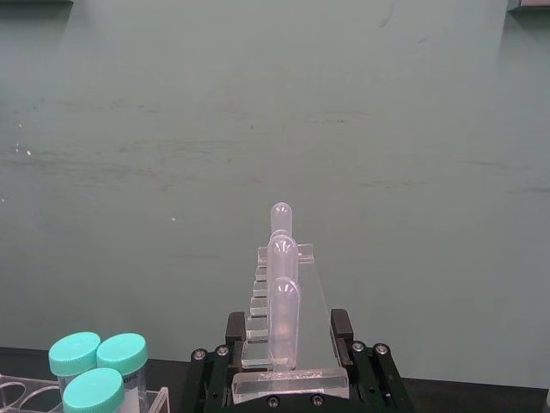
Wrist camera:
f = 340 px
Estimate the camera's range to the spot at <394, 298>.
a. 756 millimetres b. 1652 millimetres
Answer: a. 756 millimetres
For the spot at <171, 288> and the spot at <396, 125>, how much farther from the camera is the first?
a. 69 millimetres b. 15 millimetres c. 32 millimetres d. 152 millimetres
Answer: d. 152 millimetres
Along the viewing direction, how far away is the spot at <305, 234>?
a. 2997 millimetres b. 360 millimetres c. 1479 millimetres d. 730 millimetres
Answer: d. 730 millimetres
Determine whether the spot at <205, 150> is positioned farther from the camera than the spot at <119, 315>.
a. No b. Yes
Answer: a. No
